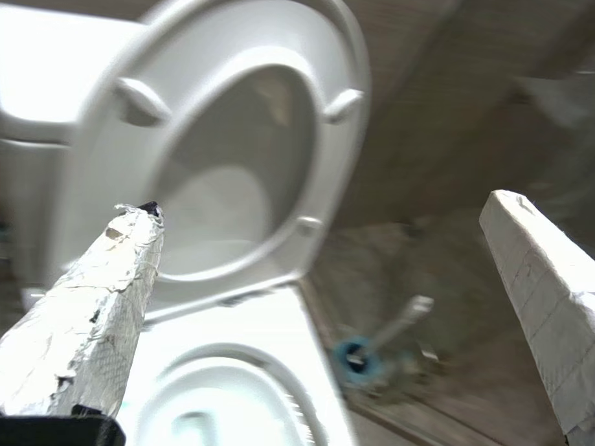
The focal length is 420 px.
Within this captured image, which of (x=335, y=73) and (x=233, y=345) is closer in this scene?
(x=335, y=73)

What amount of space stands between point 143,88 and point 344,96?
0.770ft

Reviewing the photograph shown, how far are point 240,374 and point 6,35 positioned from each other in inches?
22.35

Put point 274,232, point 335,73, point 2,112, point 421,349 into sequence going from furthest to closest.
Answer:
point 421,349 > point 274,232 > point 335,73 > point 2,112

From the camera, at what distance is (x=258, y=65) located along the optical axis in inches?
16.07

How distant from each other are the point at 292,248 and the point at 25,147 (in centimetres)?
40.1

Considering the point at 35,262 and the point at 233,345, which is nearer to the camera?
the point at 35,262

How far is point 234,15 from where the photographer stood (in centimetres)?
36.7

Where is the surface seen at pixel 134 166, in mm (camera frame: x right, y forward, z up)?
(-170, 438, 59)

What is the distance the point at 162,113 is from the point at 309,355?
1.520ft

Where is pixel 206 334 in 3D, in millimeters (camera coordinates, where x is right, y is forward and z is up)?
(-139, 639, -168)

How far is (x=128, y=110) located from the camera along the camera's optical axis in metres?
0.39

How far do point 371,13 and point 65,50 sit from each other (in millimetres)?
547

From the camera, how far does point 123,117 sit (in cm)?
39.3

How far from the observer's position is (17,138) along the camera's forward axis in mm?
388

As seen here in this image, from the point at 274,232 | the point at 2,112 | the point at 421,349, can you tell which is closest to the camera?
the point at 2,112

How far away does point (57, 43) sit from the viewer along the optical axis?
0.46m

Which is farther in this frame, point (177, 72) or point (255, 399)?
point (255, 399)

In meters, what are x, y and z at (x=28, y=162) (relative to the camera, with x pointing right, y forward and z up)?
(-0.260, 0.401, 0.059)

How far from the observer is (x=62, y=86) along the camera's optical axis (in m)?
0.42

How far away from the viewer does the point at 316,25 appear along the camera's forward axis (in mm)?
423

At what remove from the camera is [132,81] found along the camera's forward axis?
1.202ft

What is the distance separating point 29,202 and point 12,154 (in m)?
0.06
